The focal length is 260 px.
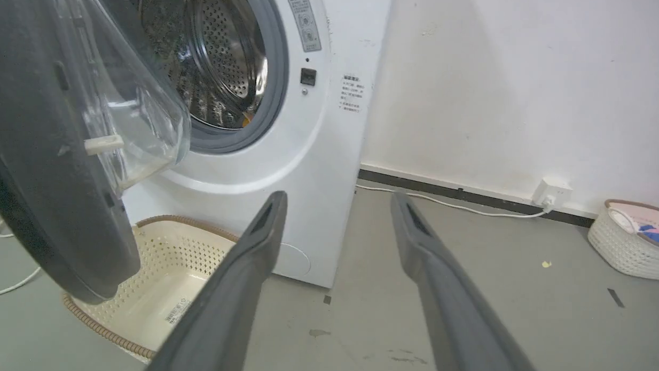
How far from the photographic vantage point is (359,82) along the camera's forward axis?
0.348 m

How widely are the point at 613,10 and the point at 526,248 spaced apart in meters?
0.712

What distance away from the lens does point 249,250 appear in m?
0.081

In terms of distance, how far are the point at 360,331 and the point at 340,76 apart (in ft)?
1.700

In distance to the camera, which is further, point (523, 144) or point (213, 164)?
point (523, 144)

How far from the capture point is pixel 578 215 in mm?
947

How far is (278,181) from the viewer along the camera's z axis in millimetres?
468

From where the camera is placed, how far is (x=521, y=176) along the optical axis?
924 mm

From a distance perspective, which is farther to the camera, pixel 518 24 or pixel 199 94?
pixel 518 24

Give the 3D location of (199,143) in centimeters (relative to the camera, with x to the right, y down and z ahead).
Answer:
(-24.2, -7.9, 48.5)

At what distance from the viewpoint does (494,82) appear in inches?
30.99

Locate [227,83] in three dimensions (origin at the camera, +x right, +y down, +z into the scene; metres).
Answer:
(-0.170, -0.169, 0.431)

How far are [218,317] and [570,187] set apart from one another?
1.215m

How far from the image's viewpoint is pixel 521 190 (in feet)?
3.127

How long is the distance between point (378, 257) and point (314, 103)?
1.657ft

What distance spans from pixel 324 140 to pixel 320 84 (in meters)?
0.082

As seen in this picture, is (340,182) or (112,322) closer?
(340,182)

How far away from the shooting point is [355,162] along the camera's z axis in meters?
0.415

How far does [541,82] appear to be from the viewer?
2.499 ft

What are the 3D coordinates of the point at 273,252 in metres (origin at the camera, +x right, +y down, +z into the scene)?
(-0.020, 0.023, 0.090)

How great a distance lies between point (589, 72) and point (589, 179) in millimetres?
384

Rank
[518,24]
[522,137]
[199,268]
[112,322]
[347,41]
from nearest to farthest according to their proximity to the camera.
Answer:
[347,41]
[112,322]
[199,268]
[518,24]
[522,137]

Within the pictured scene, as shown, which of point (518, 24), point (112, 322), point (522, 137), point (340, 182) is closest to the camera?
point (340, 182)
